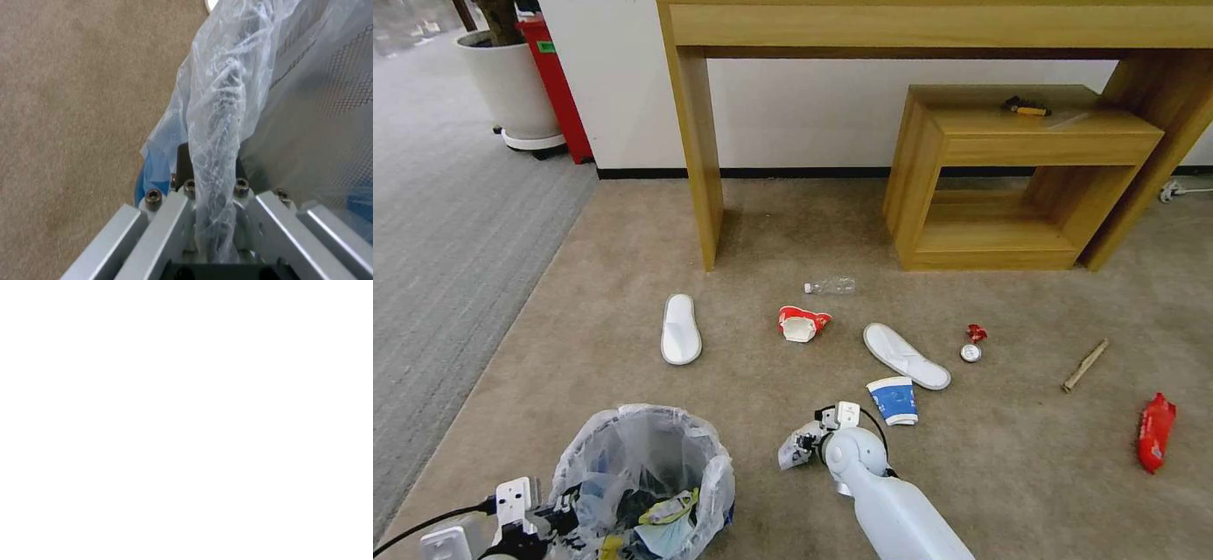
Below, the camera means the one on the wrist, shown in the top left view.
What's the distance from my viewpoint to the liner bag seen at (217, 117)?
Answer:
10.2 cm
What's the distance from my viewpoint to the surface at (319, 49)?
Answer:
15.5 cm
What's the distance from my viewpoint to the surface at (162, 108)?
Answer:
44.0 cm
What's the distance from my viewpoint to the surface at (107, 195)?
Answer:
36.4 cm
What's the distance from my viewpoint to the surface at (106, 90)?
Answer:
43.0 cm
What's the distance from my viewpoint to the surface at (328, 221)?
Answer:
7.5 cm
